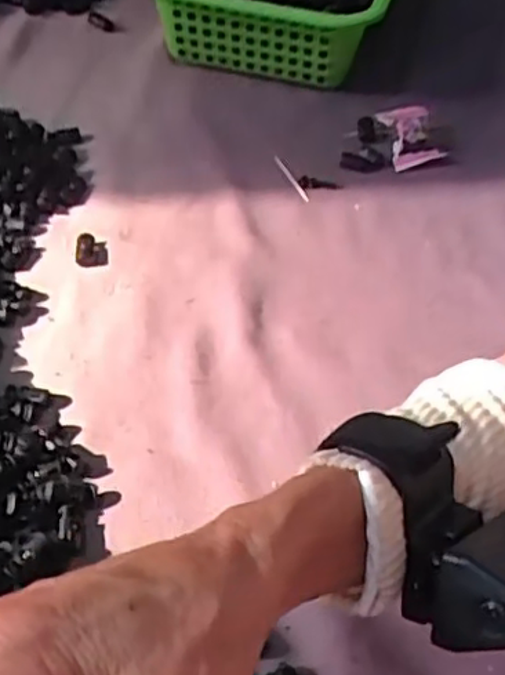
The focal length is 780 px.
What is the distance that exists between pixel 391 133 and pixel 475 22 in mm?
355

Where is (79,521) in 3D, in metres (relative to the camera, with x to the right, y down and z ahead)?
(-0.095, 0.101, 0.418)

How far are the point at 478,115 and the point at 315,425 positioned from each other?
35.6cm

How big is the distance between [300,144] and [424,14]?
29.5 cm

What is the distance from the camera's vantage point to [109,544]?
41.8cm

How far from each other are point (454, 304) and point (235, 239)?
0.166 m

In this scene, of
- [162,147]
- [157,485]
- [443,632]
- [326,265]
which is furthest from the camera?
[162,147]

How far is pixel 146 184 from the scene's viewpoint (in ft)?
2.144

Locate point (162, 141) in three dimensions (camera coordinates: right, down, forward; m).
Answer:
(-0.078, -0.164, 0.691)

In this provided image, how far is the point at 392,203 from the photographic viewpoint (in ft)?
2.111

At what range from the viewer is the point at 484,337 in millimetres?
559

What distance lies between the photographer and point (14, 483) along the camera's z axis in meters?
0.428

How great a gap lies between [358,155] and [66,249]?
258 millimetres

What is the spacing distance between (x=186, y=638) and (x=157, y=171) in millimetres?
524

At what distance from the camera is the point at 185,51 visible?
765 mm

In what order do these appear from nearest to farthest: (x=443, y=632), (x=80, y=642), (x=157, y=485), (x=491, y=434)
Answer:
(x=80, y=642), (x=443, y=632), (x=491, y=434), (x=157, y=485)

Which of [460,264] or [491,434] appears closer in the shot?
[491,434]

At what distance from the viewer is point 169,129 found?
70.0 centimetres

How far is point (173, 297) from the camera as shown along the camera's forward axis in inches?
21.88

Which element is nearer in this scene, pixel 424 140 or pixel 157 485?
pixel 157 485

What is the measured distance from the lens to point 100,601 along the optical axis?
0.616 feet

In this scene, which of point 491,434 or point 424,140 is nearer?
point 491,434

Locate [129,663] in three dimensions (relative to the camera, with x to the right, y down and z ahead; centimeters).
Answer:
(-2.9, 7.7, 17.7)
